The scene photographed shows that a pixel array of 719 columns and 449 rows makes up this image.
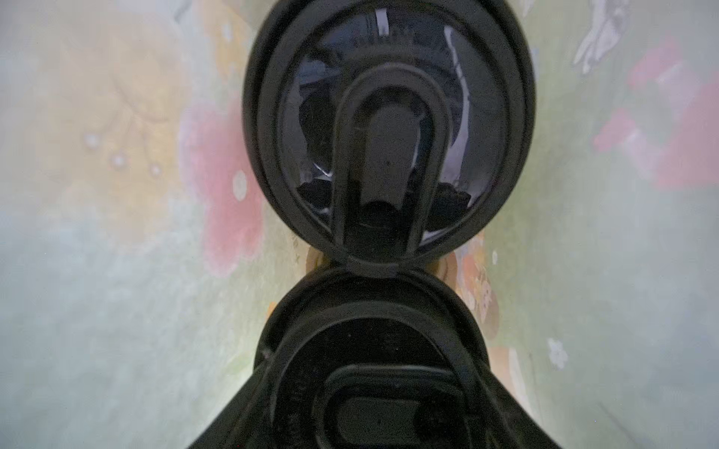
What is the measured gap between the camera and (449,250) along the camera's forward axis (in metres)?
0.082

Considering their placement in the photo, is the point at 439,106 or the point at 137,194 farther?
the point at 137,194

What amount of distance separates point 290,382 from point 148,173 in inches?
5.69

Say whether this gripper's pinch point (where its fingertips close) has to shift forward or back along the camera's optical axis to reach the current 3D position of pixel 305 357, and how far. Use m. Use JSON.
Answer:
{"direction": "back", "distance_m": 0.020}

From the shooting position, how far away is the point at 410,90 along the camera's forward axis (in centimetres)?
6.4

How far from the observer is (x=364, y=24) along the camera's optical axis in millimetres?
61

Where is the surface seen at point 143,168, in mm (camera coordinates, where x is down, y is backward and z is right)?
(-28, -143, -128)

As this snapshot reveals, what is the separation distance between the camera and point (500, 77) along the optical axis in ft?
0.217

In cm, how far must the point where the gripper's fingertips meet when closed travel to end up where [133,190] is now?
15.5

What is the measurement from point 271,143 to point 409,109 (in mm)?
38

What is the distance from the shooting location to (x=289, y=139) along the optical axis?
7.1 cm

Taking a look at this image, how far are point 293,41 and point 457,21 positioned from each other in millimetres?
40

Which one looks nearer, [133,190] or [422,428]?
[422,428]

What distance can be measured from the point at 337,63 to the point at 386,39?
0.043 ft

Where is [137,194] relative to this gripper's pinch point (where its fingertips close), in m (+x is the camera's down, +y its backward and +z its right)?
(-0.064, -0.050, -0.131)

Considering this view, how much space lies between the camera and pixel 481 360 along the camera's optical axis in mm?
80

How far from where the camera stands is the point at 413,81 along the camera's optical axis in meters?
0.063

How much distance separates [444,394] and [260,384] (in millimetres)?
52

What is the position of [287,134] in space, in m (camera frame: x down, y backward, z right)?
(-0.022, -0.070, -0.023)

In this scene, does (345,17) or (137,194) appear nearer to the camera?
(345,17)

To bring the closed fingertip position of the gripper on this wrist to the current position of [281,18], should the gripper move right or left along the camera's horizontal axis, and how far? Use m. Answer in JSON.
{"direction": "left", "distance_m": 0.020}

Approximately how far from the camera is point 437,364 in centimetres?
7.5

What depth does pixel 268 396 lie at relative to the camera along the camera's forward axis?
72mm

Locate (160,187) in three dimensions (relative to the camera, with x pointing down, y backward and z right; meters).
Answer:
(-0.019, -0.151, -0.125)

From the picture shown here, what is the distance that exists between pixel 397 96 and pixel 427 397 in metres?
0.080
